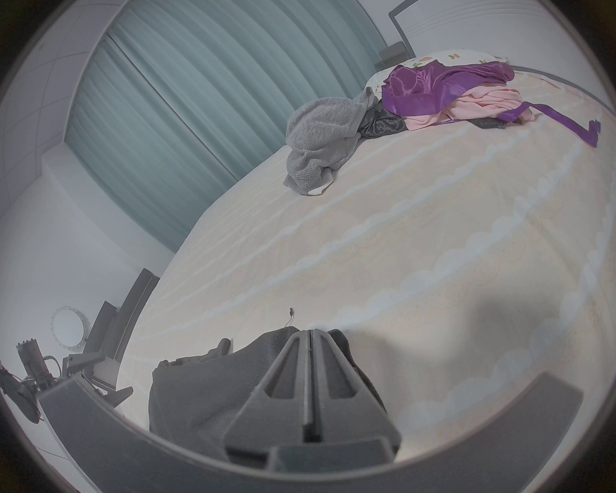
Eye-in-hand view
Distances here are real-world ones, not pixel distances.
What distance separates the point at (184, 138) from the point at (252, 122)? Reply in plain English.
It comes to 66.3 cm.
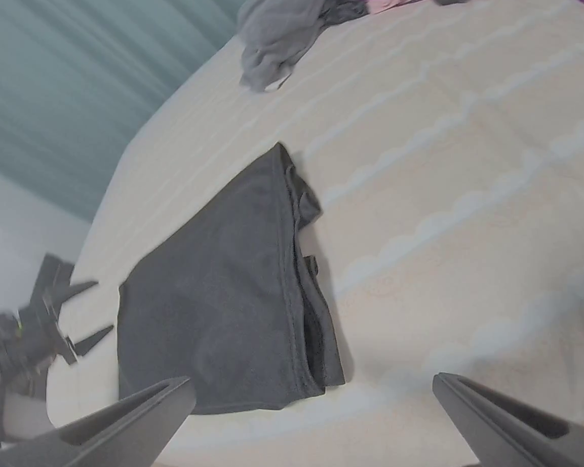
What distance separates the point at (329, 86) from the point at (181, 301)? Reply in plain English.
It comes to 30.5 cm.
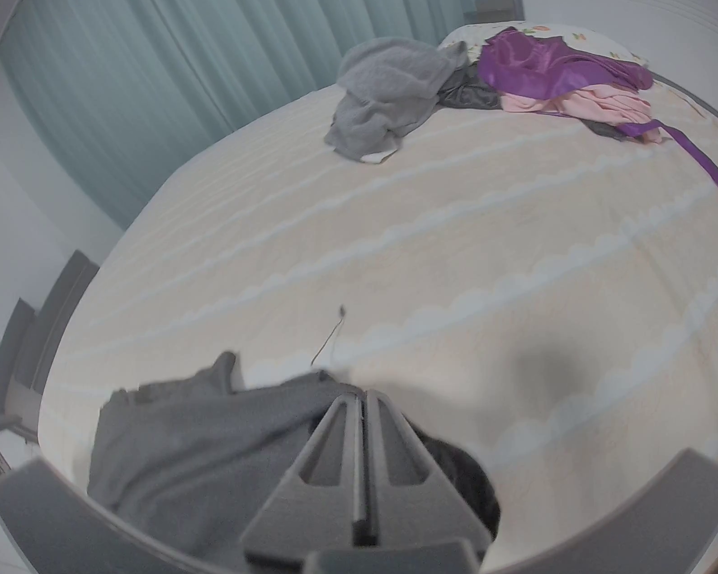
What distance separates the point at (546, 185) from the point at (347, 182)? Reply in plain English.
It comes to 19.8 cm.
